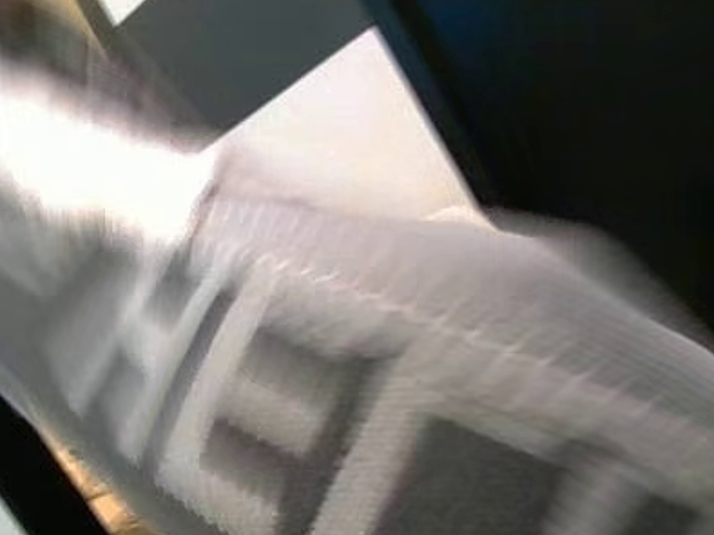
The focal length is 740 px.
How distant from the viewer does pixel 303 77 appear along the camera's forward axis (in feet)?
3.373

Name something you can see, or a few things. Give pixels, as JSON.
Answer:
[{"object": "waistband", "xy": [339, 488]}]

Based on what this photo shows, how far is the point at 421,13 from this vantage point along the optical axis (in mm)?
1002

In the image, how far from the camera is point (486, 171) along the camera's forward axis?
1.004 meters

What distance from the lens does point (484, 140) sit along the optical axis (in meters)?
1.010

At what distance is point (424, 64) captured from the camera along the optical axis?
3.245ft
